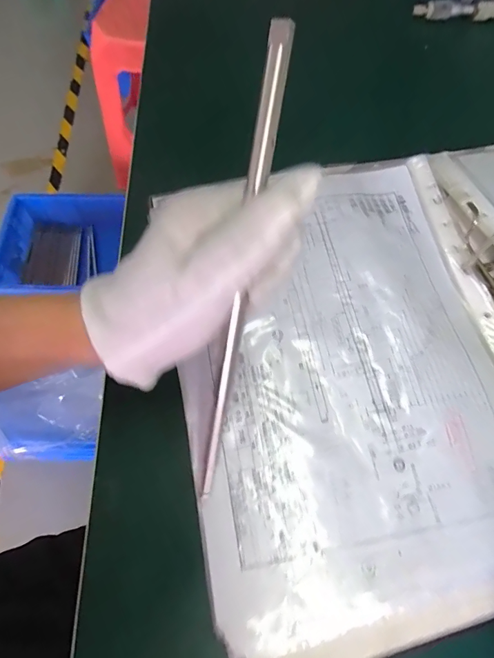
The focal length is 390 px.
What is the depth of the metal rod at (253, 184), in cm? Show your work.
Edges: (283, 18), (211, 487)
Physical size ≈ 20.8 cm
Apparent size = sqrt((283 - 211)^2 + (487 - 18)^2) = 474 px
Distance = focal length * physical size / apparent size = 390 * 20.8 / 474 = 17.1 cm
